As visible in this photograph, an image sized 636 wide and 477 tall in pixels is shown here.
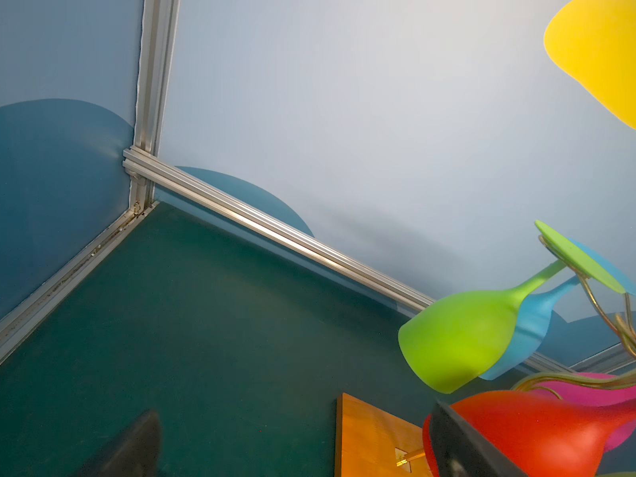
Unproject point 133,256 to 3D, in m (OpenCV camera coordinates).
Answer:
(-0.287, 0.026, 0.389)

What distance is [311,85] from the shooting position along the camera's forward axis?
1.476ft

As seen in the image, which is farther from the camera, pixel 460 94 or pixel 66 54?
pixel 460 94

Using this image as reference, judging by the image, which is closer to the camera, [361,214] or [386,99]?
[386,99]

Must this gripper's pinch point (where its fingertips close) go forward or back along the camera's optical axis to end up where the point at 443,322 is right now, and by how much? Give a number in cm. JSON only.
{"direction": "forward", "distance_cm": 18.5}

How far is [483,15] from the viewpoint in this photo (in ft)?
1.330

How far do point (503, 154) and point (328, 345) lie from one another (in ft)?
1.390

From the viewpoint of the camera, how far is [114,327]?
30.8 centimetres

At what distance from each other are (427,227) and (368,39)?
32.9cm

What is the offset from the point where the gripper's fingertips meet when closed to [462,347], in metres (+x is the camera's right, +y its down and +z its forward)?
(0.145, 0.037, 0.171)

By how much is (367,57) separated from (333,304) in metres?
0.396

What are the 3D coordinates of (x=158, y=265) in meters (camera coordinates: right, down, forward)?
(-0.254, 0.041, 0.398)

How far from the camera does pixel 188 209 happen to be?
51.9 cm

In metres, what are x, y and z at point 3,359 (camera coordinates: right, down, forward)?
(-0.324, 0.114, 0.236)

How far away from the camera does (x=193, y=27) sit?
0.416 meters

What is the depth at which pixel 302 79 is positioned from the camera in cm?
44.6

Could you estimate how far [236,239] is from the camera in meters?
0.527

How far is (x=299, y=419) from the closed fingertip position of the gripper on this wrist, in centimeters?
31.6

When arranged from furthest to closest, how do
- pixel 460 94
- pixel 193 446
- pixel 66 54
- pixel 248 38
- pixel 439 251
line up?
pixel 439 251 > pixel 460 94 > pixel 248 38 > pixel 66 54 > pixel 193 446

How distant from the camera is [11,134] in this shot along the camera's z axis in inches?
10.08

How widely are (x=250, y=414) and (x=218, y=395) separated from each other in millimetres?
47

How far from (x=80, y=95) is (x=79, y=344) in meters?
0.288

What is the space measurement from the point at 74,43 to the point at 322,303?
49.4 cm

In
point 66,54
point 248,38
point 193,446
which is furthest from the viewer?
point 248,38

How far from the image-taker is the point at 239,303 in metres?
0.428

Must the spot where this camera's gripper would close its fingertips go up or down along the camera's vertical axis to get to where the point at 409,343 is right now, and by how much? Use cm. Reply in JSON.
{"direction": "down", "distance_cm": 4.7}

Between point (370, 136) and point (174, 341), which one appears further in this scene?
point (370, 136)
